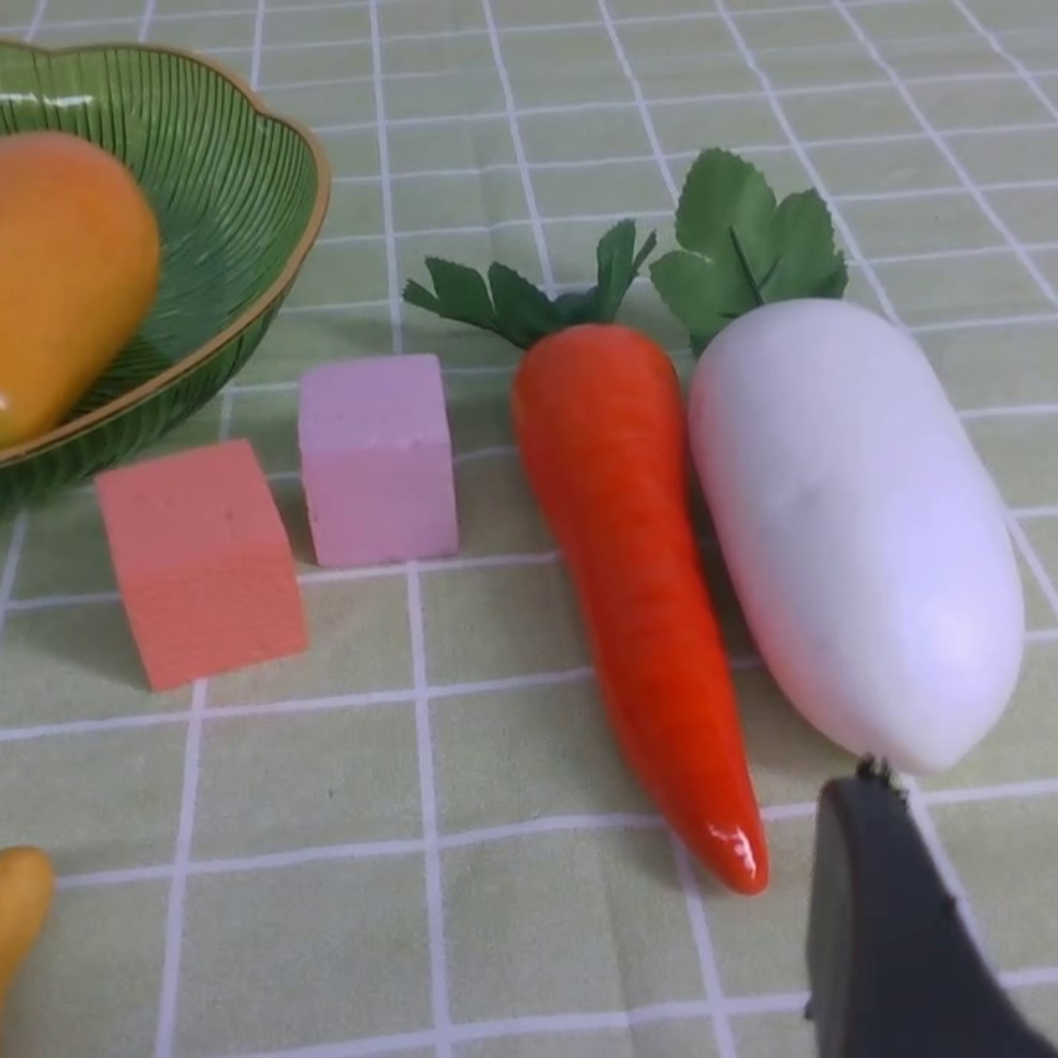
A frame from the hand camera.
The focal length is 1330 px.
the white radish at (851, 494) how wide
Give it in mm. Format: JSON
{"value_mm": 61}

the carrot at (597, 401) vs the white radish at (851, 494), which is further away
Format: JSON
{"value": "carrot"}

